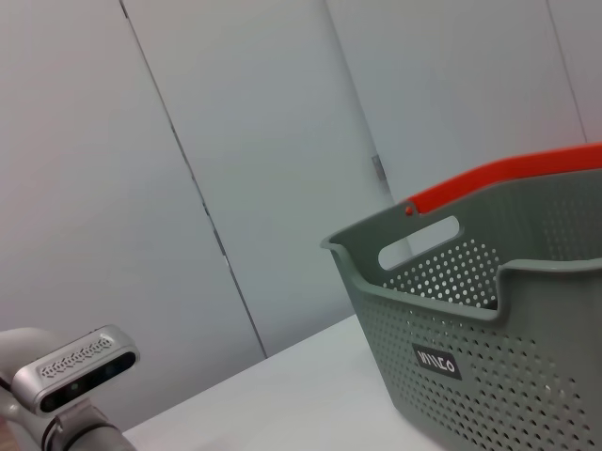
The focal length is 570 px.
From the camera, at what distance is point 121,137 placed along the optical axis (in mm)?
907

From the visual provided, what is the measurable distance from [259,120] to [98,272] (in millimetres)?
358

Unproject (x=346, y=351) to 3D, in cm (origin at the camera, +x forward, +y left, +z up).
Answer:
(80.8, -5.6, -17.7)

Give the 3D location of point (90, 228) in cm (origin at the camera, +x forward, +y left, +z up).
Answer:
(91.3, 34.4, -0.2)

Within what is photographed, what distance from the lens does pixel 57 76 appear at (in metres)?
0.881

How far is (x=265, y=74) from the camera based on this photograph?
0.938 meters

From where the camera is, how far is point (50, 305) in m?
0.915

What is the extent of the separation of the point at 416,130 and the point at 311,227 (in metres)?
0.244

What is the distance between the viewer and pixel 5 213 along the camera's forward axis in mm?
887

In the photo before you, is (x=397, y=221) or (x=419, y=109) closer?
(x=397, y=221)

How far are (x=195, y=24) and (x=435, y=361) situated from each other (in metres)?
0.687

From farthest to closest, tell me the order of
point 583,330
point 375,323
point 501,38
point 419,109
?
point 419,109 > point 501,38 > point 375,323 > point 583,330

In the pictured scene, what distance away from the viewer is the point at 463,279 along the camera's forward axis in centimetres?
65.8

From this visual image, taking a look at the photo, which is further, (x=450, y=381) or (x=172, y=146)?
(x=172, y=146)

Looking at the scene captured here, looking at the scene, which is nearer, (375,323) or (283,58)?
(375,323)

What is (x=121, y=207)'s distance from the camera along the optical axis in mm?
919

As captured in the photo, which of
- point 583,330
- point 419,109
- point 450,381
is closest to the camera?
point 583,330

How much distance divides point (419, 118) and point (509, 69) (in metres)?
0.188

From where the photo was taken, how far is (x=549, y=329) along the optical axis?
12.73 inches

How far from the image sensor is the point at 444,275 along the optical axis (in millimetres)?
651

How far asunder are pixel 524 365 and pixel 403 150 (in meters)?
0.591

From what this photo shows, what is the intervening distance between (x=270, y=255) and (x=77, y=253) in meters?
0.308

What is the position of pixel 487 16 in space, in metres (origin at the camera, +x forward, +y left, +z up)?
(0.685, -0.215, 0.252)
